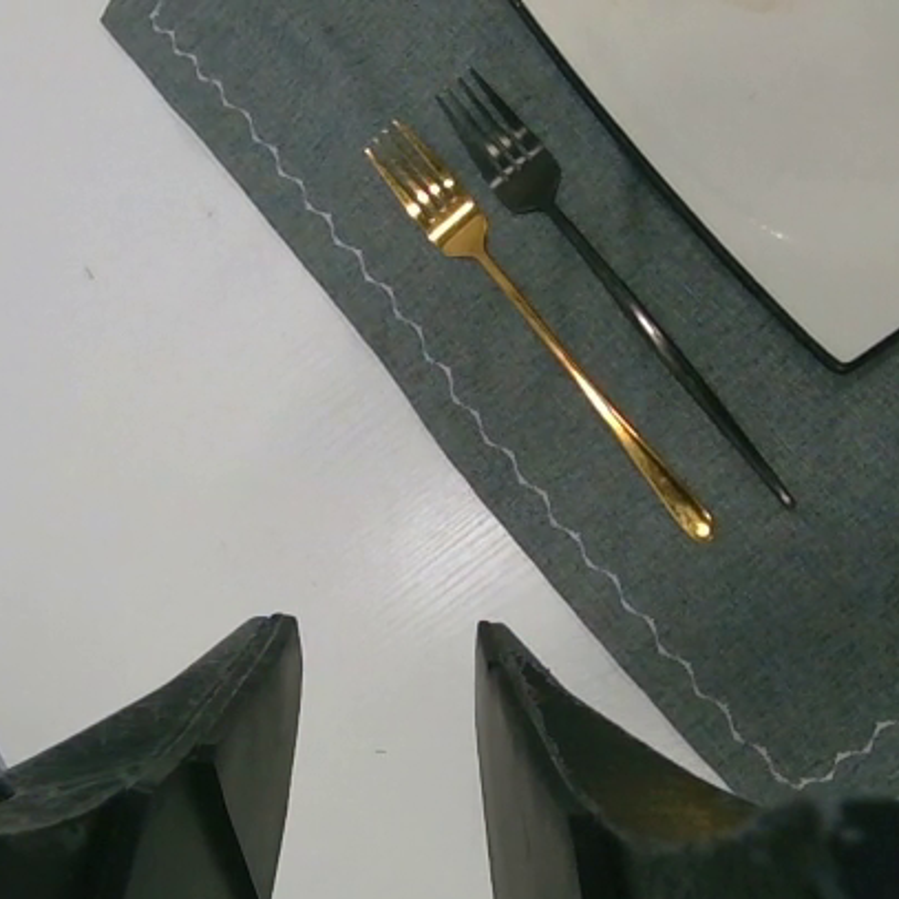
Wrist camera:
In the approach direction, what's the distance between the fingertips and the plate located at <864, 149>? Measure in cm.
Roughly 22.4cm.

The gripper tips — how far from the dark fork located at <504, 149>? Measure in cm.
Roughly 27.5cm.

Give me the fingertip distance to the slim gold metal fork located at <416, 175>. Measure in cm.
Roughly 27.7cm.

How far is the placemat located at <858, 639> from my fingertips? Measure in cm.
Roughly 24.9cm.

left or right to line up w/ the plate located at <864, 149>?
Right.

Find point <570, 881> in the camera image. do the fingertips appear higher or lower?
Higher.

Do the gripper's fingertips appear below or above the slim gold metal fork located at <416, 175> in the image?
Below.

